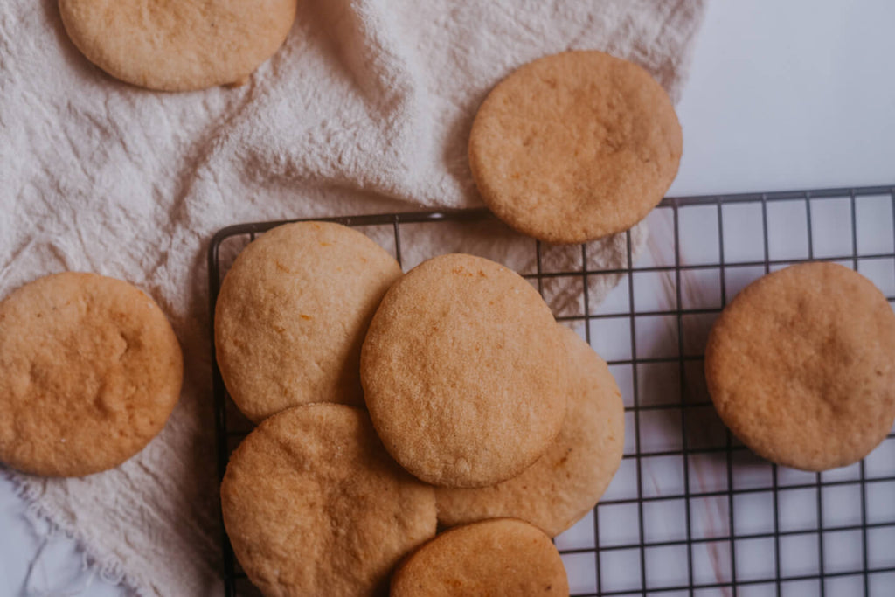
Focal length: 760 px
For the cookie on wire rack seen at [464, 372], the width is 7 centimeters.
